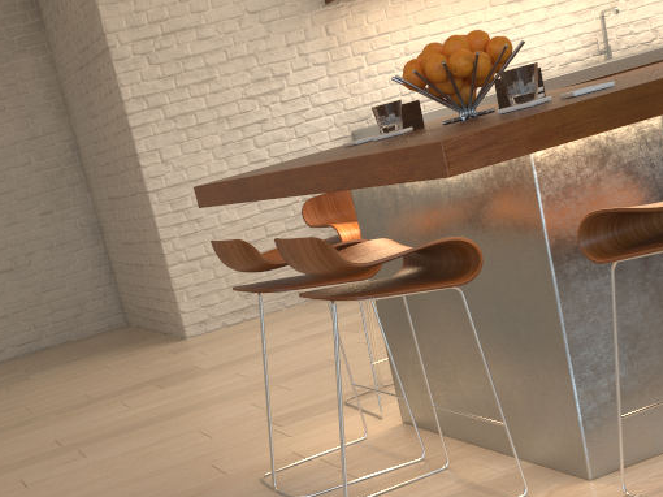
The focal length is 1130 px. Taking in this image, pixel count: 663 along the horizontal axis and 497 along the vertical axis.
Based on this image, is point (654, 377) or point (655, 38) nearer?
point (654, 377)

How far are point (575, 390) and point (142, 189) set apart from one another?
429 cm

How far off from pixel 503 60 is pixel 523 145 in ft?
2.93

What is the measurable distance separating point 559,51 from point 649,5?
2.36 ft

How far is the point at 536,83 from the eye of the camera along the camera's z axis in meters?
2.88

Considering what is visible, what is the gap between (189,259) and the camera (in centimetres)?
673

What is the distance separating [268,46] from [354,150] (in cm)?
388

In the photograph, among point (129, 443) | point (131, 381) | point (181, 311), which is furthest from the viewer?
point (181, 311)

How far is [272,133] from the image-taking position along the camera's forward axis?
273 inches

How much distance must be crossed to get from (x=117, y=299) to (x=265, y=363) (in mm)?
4954

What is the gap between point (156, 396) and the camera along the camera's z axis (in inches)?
207

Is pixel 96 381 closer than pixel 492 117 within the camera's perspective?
No

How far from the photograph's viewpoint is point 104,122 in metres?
7.11

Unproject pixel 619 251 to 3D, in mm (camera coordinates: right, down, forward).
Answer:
(629, 16, 2623)

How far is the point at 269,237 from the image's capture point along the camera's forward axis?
6935mm

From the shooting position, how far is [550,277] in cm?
282

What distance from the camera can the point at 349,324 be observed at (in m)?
5.91

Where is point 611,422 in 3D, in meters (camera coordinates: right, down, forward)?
(0.70, 0.44, 2.89)

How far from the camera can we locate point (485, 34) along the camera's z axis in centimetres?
326

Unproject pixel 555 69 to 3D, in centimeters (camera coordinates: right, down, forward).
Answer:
(140, -109, 770)

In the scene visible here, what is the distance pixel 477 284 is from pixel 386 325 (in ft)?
2.11

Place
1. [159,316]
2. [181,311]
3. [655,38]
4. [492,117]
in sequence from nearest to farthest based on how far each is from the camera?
1. [492,117]
2. [181,311]
3. [159,316]
4. [655,38]
